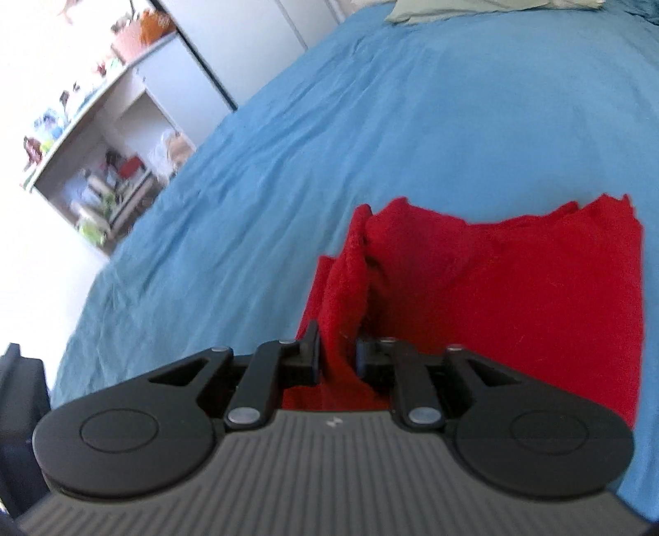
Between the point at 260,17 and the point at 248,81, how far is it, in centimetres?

31

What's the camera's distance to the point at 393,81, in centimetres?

45

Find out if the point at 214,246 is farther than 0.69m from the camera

Nope.

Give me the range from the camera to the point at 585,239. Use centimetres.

15

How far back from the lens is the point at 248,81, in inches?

34

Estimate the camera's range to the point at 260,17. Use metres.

0.85

